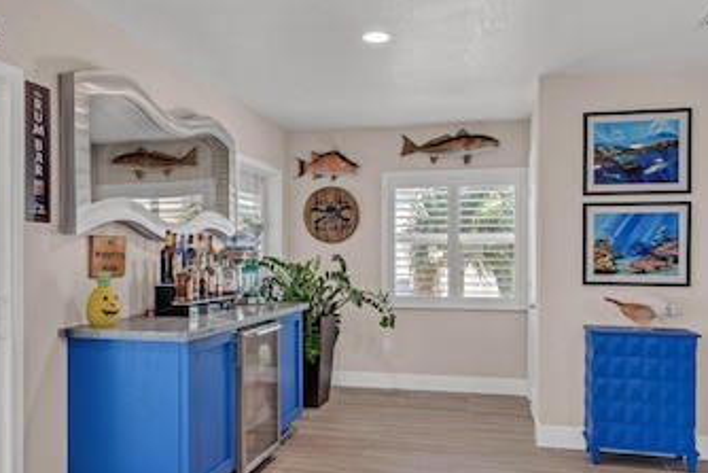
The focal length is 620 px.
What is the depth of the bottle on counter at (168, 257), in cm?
383.2
